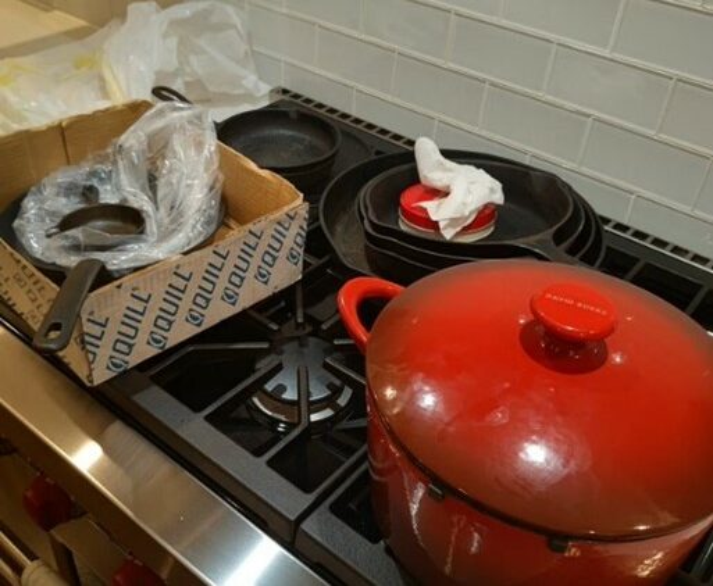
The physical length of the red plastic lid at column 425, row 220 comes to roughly 0.1m.
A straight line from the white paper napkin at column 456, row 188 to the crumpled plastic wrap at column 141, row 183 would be 0.4m long.
